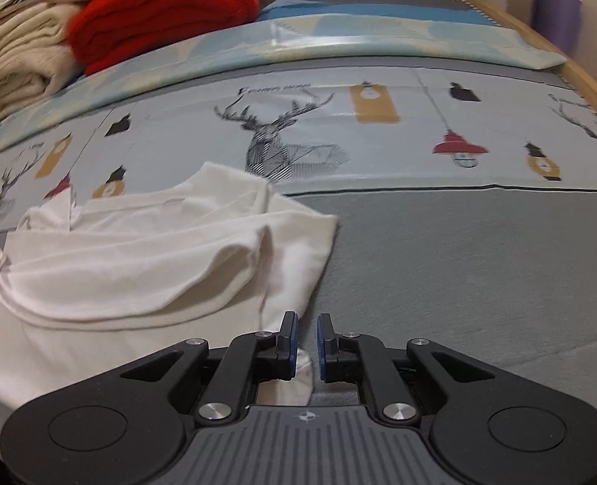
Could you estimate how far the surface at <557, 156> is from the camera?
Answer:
Roughly 33.7 centimetres.
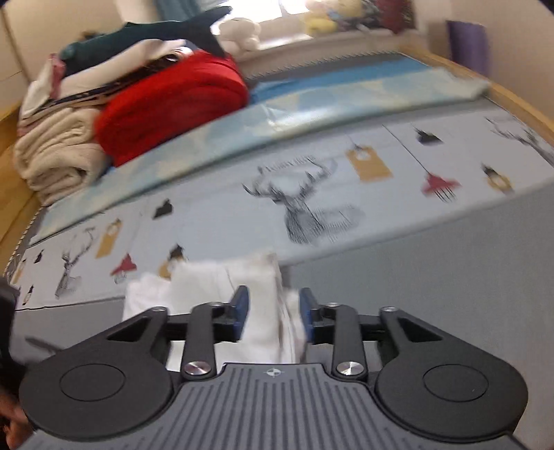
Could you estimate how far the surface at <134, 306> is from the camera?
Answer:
Roughly 32.9 centimetres.
